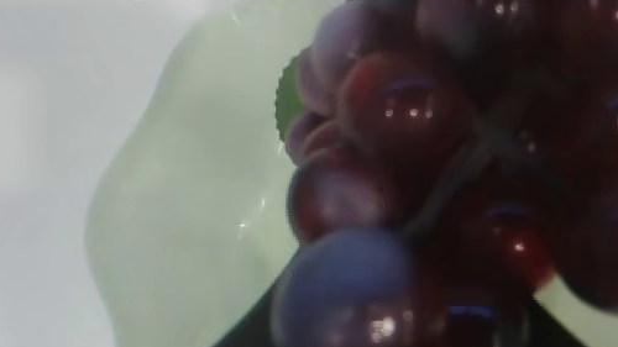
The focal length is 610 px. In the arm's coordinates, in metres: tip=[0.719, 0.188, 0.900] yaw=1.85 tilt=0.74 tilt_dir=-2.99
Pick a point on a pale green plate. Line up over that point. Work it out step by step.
Pale green plate: pixel (189, 240)
Spot straight below the gripper: (351, 323)
Offset right in the image ≈ -0.061 m
Offset up in the image ≈ 0.026 m
Image right, in the arm's axes = (cos(yaw), sin(yaw)) = (cos(1.85), sin(1.85)) = (-0.276, 0.961)
Image up, in the arm's axes = (-sin(yaw), cos(yaw)) = (-0.961, -0.276)
Move = offset right * image right + offset up * image up = -0.061 * (-0.276, 0.961) + 0.026 * (-0.961, -0.276) = (-0.008, -0.066) m
Goal = tip + move = (0.719, 0.188) + (-0.008, -0.066) = (0.711, 0.122) m
Distance to move = sqrt((-0.008)^2 + (-0.066)^2) = 0.066 m
Already lined up (within 0.02 m)? 0.066 >= 0.02, so no
